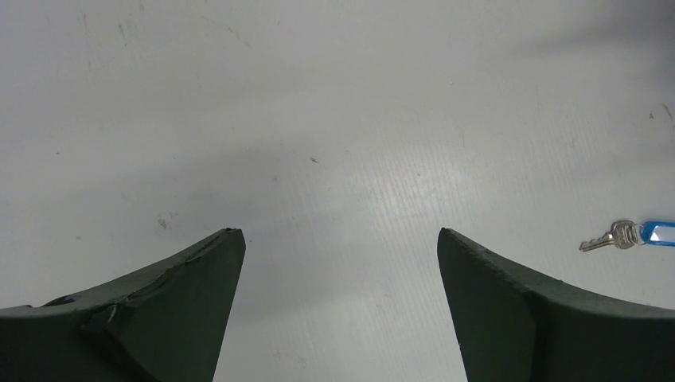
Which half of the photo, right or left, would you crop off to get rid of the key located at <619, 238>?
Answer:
Right.
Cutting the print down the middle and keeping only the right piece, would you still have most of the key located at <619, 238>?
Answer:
Yes.
